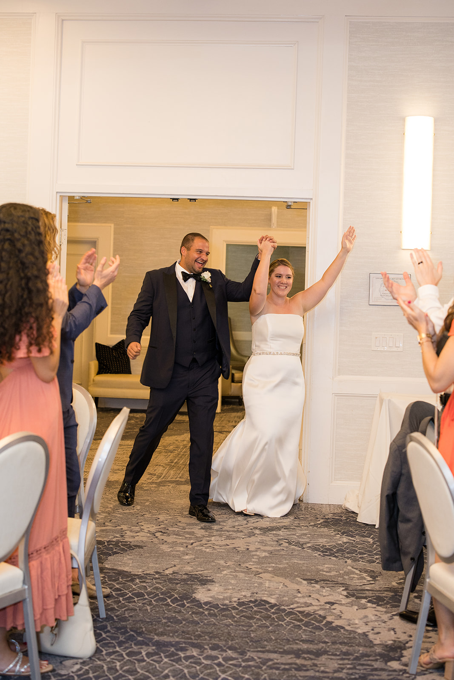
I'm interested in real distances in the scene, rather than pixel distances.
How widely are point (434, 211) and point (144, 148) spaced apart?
218 cm

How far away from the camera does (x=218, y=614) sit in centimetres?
267

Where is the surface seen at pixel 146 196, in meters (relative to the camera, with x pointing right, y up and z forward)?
(-0.61, 1.08, 4.63)

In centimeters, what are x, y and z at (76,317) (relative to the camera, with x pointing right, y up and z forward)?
(-61, 9, 252)

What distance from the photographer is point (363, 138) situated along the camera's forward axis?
4500 mm

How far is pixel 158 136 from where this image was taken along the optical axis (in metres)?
4.55

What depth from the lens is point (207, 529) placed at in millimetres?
3828

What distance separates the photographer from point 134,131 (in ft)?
14.9

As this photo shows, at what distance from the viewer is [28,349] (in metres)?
2.06

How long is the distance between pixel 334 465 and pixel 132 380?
472 centimetres

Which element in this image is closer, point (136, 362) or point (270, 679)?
point (270, 679)

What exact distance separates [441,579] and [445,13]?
4.05 metres

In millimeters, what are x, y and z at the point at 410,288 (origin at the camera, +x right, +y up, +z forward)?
(735, 205, 2475)

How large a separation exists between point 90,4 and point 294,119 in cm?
172

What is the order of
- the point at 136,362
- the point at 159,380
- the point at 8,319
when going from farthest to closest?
the point at 136,362, the point at 159,380, the point at 8,319

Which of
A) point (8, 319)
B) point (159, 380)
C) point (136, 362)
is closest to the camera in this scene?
point (8, 319)

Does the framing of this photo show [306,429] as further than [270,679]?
Yes

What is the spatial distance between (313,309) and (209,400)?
1.06 metres

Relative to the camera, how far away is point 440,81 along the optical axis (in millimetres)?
4496

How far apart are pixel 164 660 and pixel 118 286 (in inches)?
298

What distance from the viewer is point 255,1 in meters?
4.48

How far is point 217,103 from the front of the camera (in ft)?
14.9
